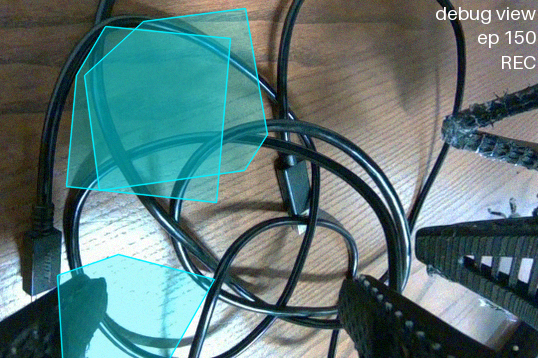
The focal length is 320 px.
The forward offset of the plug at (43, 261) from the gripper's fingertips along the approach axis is 15mm.
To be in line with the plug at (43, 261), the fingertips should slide 61mm left.
